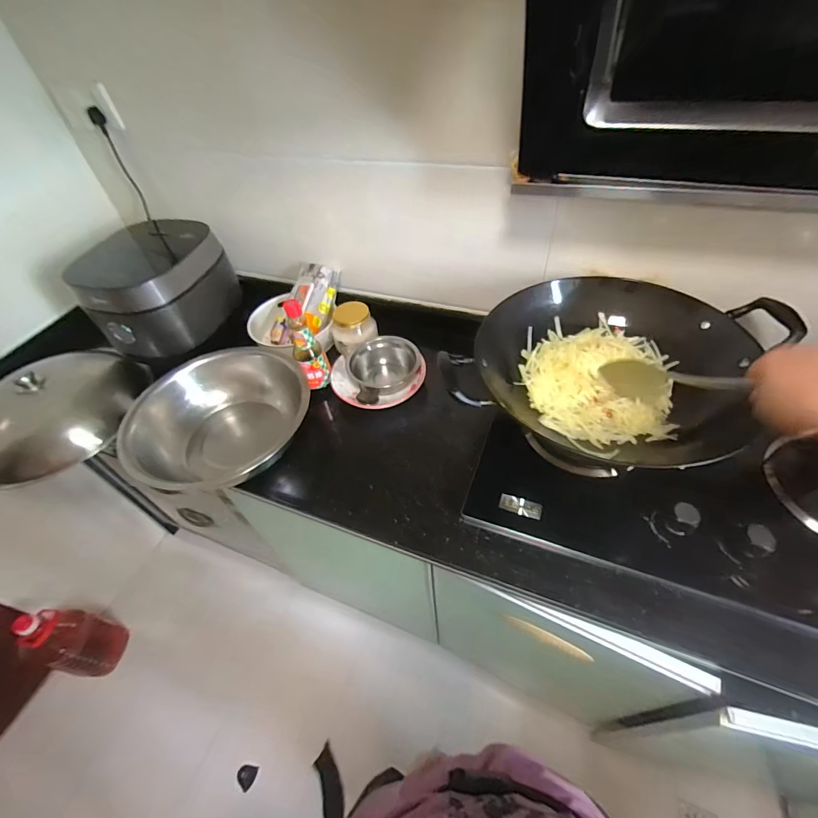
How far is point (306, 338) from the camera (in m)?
0.785
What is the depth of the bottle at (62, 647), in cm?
120.2
